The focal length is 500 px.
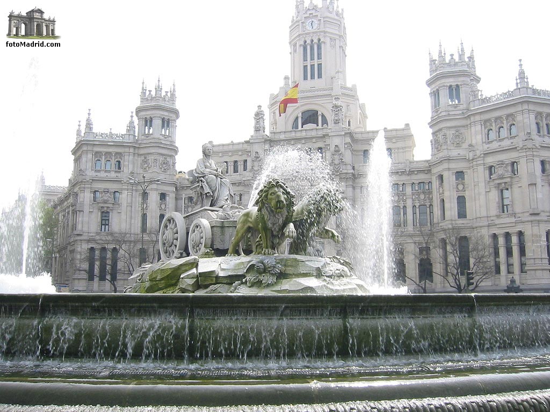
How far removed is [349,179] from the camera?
207 feet

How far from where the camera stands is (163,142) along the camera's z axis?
67.2 m

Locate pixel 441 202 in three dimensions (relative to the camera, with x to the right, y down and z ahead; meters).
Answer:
(19.81, -0.42, 59.09)

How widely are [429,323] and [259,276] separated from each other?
3.55 m

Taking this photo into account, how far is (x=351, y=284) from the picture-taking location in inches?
419

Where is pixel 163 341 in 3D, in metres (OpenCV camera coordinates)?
(-1.61, 1.95, 7.12)

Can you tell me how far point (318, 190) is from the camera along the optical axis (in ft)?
36.7

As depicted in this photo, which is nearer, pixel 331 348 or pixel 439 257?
pixel 331 348

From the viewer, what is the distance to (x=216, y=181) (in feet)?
46.6

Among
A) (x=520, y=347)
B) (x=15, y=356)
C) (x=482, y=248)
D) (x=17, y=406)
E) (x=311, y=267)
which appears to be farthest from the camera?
(x=482, y=248)

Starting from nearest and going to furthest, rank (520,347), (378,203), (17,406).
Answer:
(17,406) → (520,347) → (378,203)

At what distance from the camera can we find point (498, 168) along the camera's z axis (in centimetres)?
5416

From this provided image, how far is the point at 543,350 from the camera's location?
8.49m

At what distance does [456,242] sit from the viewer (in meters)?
52.8

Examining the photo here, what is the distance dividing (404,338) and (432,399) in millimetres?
2241

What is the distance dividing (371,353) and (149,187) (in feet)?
199

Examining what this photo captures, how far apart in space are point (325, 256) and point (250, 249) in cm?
186

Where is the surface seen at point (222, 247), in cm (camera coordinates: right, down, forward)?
(-136, 106, 1279)

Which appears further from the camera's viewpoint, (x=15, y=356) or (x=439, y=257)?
(x=439, y=257)

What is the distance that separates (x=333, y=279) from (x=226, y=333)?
3.79 m

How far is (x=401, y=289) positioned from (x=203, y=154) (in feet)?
50.0

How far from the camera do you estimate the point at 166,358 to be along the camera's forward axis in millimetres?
7180

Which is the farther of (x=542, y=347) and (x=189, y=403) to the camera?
(x=542, y=347)
